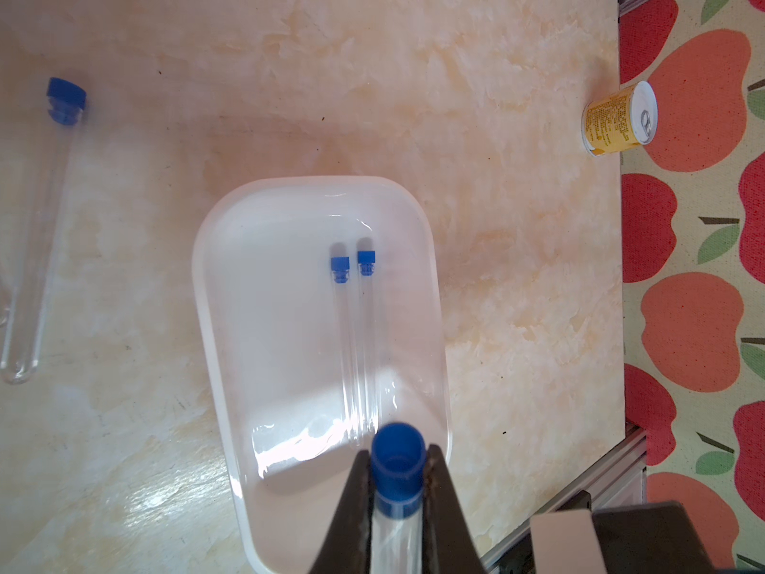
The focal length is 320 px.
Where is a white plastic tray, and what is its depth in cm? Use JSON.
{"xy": [273, 308], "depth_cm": 25.2}
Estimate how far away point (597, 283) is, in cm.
50.2
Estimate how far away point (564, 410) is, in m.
0.471
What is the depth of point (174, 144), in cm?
21.7
